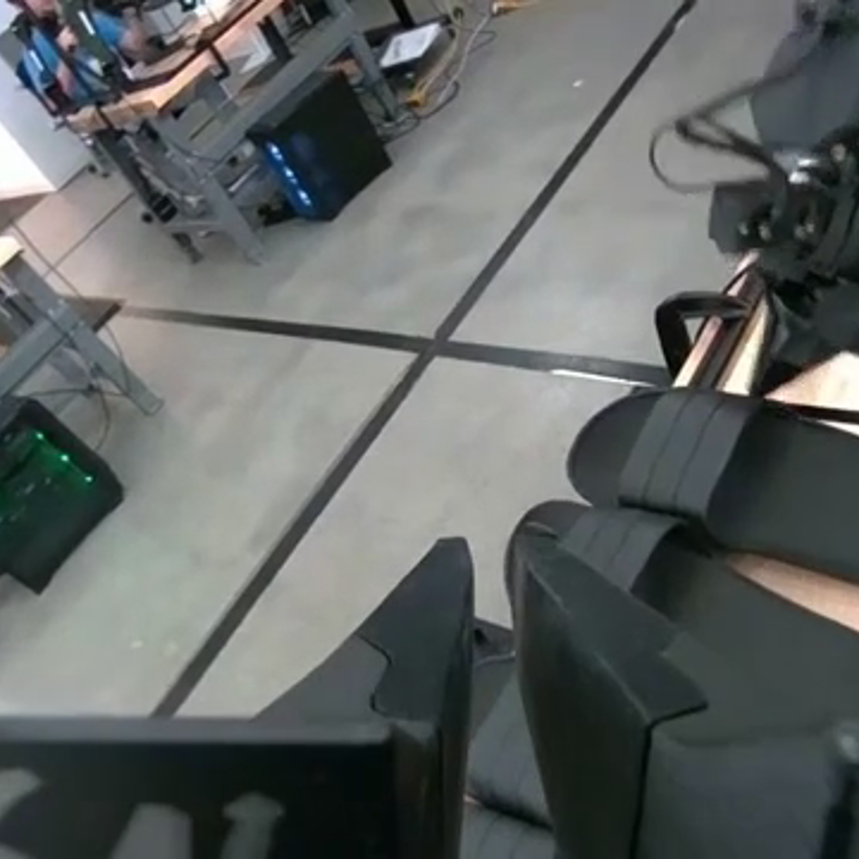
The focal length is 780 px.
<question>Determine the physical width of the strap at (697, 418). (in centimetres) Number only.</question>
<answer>5.7</answer>
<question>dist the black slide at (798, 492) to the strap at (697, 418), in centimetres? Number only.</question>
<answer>7.6</answer>
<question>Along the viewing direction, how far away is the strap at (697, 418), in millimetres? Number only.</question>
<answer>504</answer>
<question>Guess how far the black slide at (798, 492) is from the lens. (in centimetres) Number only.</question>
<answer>47.8</answer>
